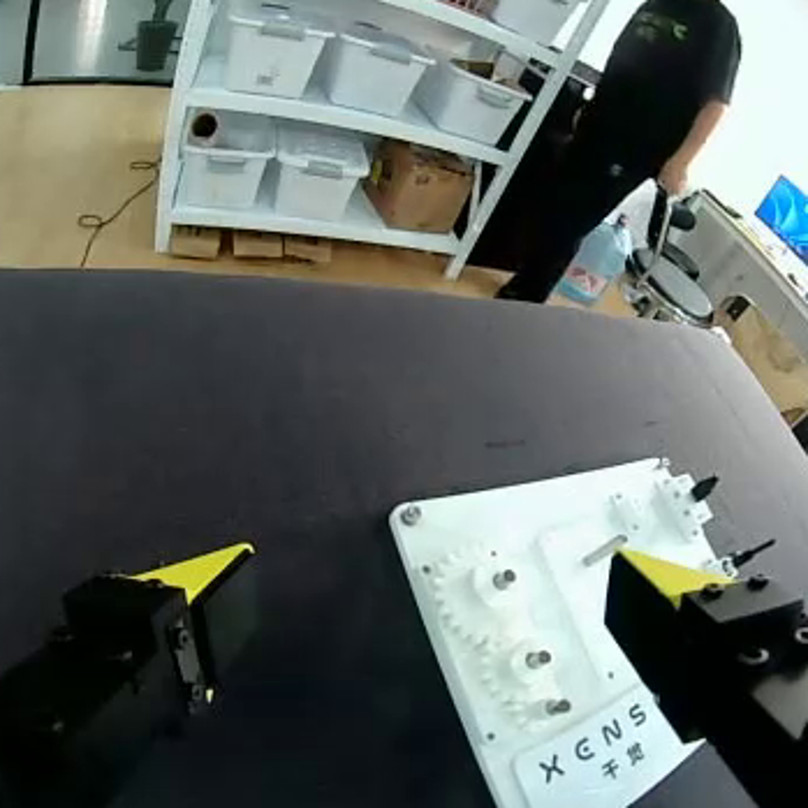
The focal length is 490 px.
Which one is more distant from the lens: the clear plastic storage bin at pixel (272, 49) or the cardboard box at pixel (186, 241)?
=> the cardboard box
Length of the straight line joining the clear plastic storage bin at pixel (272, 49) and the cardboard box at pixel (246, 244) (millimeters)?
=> roughly 636 mm
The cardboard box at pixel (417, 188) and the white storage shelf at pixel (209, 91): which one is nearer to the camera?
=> the white storage shelf
